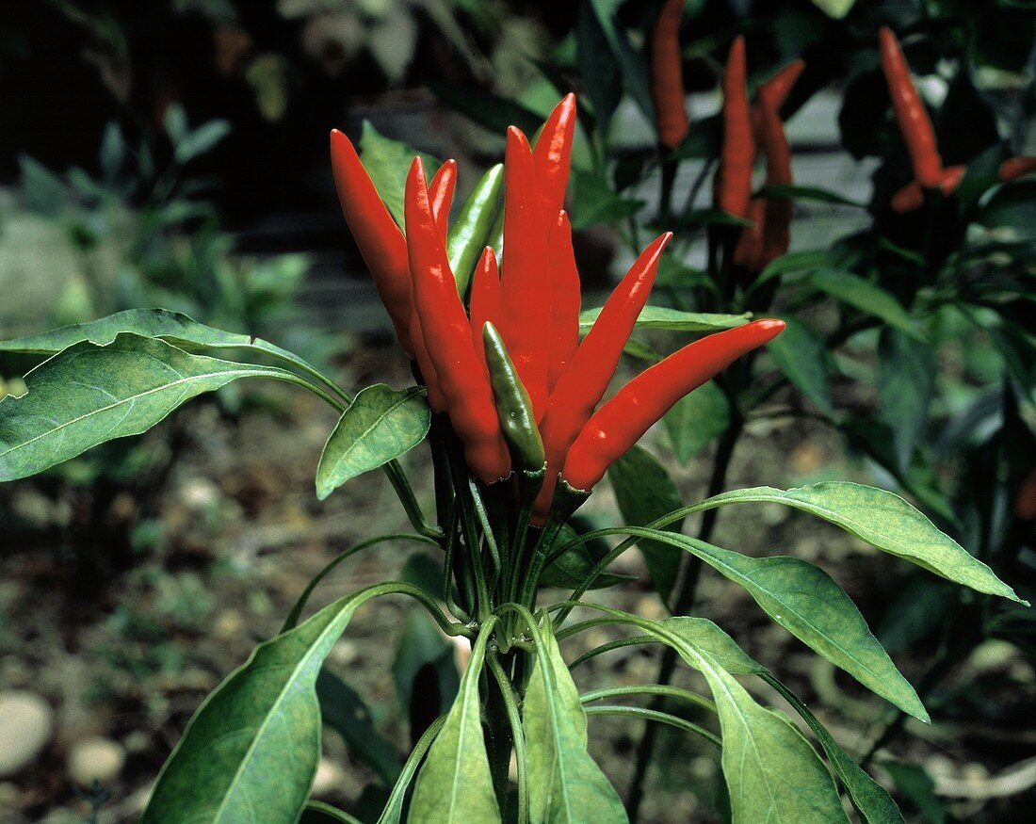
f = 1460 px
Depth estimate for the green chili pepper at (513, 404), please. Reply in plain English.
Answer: Depth: 0.277 m.
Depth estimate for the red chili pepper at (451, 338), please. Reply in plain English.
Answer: Depth: 0.281 m.
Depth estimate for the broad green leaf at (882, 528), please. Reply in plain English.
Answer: Depth: 0.283 m.
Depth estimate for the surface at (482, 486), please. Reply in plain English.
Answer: Depth: 0.298 m.
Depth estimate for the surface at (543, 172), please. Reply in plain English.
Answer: Depth: 0.296 m.
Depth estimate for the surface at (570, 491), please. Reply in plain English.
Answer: Depth: 0.297 m.
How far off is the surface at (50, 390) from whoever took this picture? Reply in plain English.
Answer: Roughly 0.281 m from the viewpoint.
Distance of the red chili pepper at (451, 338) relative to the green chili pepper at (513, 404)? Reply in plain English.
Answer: My estimate is 0.018 m.
